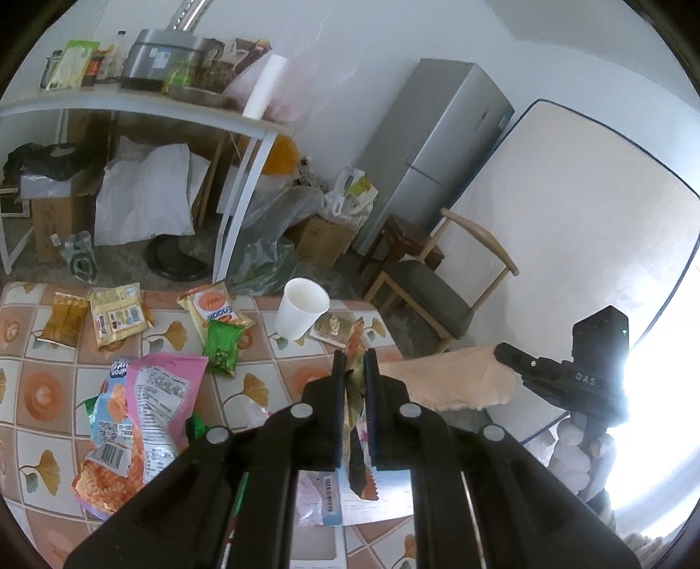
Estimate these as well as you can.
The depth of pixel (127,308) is 27.8cm.
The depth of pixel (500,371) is 20.8cm.
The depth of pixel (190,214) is 111.3cm.
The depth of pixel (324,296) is 42.3cm.
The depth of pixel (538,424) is 101.3cm.
